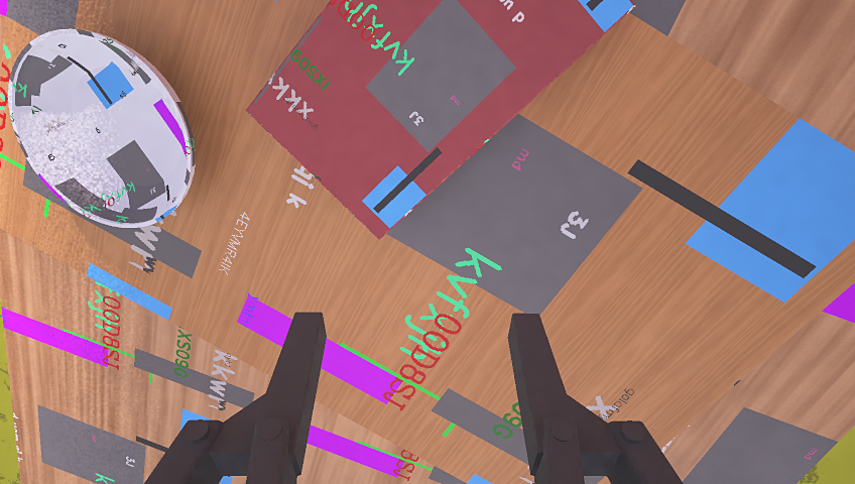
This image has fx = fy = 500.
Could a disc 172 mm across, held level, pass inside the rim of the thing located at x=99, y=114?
Nope

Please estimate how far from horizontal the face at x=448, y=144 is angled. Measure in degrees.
0

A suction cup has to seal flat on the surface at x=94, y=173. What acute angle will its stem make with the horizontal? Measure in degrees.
56

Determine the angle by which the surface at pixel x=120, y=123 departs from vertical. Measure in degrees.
90

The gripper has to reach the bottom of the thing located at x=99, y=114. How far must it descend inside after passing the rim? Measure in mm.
18

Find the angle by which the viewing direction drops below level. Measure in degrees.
63

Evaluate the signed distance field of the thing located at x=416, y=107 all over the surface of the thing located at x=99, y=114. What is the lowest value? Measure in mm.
31

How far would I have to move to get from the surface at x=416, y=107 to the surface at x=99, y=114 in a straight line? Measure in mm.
173

